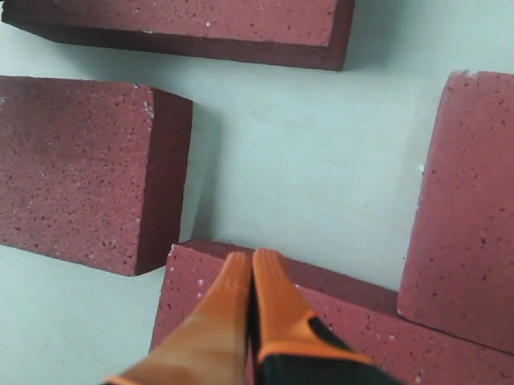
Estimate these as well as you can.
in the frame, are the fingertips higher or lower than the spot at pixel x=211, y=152 Lower.
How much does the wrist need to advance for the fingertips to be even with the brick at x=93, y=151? Around 5.6 in.
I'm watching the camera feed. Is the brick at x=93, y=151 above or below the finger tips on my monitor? Above.
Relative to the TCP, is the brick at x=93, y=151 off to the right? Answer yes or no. No.
